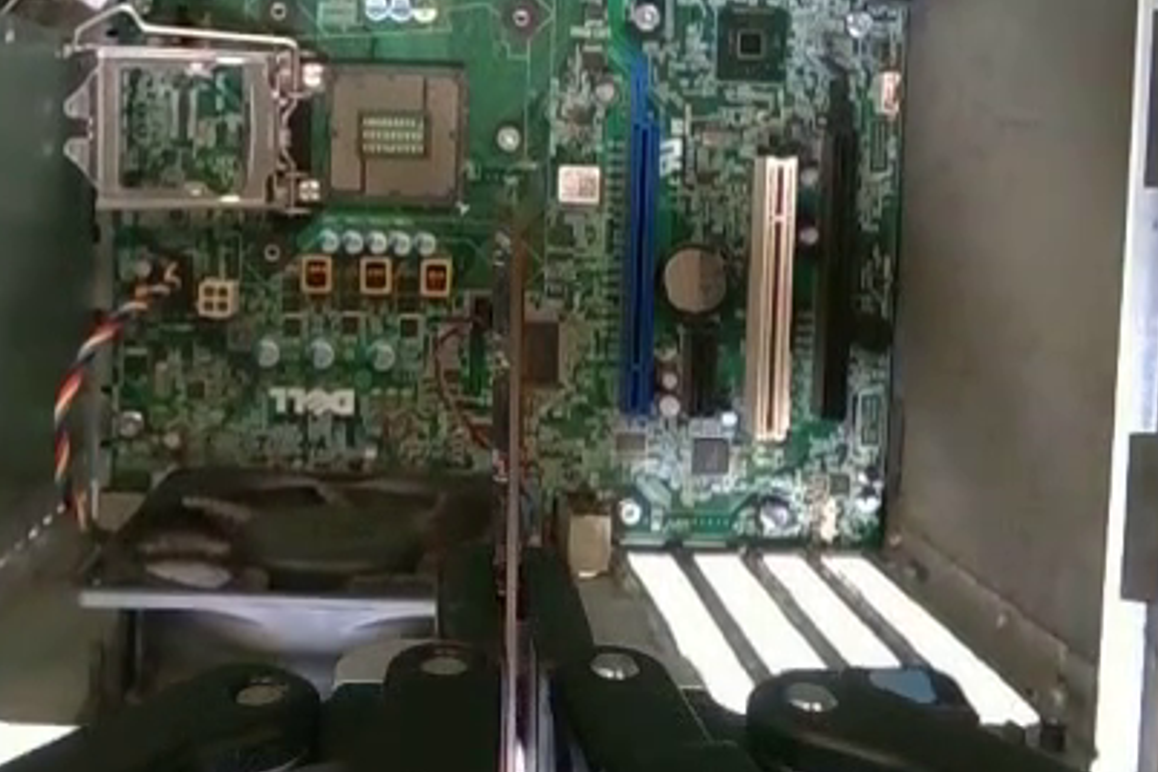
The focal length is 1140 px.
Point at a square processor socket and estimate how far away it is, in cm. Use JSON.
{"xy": [396, 119], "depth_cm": 35.1}
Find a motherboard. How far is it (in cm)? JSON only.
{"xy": [586, 1], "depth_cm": 34.9}
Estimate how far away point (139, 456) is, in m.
0.36
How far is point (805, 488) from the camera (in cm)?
35.7
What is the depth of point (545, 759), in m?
0.12
